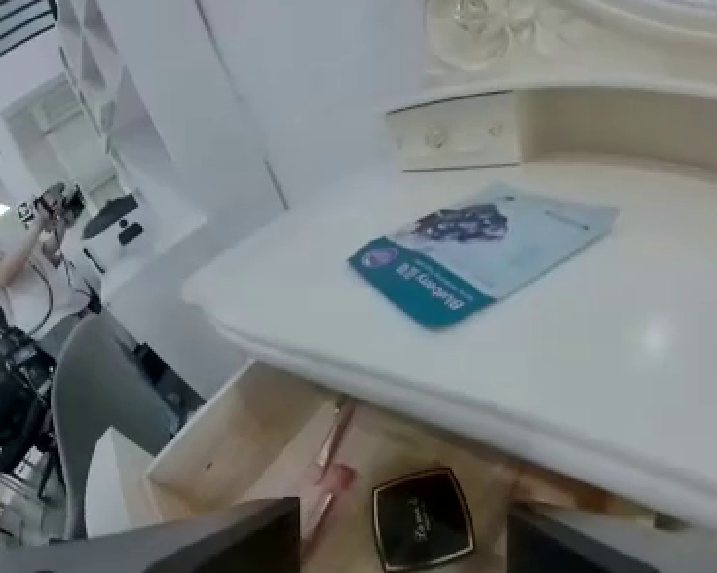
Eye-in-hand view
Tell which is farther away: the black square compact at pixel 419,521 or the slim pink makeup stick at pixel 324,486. Probably the slim pink makeup stick.
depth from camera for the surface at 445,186 It's about 11.7 inches away.
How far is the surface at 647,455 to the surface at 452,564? That's roughly 6.1 inches.
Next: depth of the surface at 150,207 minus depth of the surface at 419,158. Looks like 33.7 inches.
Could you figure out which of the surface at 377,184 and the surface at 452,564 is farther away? The surface at 377,184 is the farther one.
